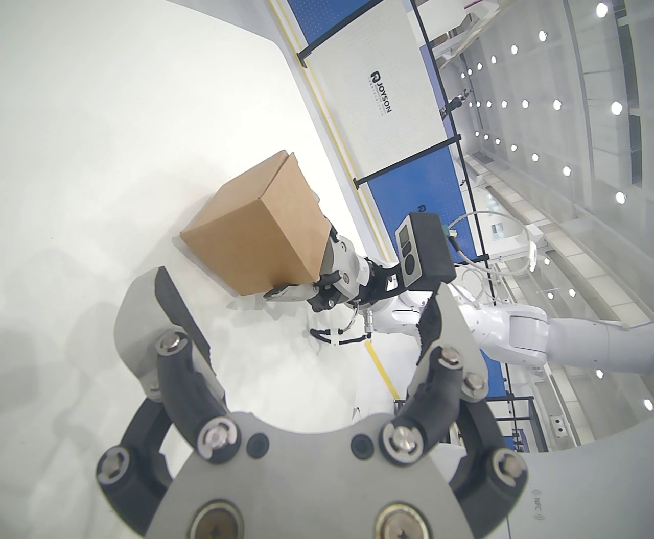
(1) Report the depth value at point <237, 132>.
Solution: 12.0 in
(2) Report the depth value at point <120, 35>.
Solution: 7.3 in
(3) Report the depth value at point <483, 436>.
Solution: 2.7 in
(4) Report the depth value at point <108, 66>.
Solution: 6.9 in
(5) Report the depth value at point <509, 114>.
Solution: 203.9 in
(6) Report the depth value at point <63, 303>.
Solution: 5.1 in
